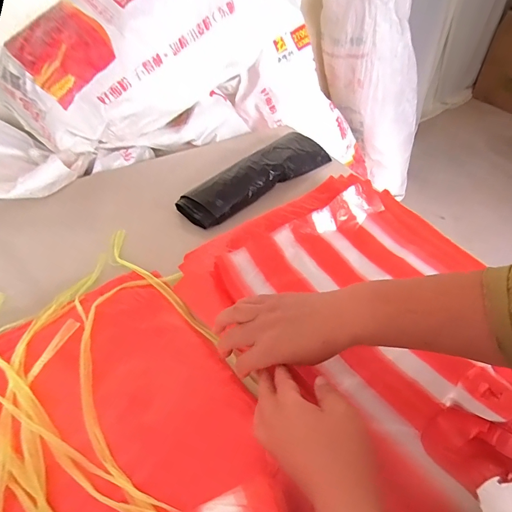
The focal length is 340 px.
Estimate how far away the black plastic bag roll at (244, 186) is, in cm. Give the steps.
Endpoints: (184, 217), (317, 143)
Real size ≈ 30.4 cm
Apparent size = √((317 - 184)² + (217 - 143)²) = 152 px
Distance from the camera = focal length × real size / apparent size = 340 × 30.4 / 152 = 68.0 cm
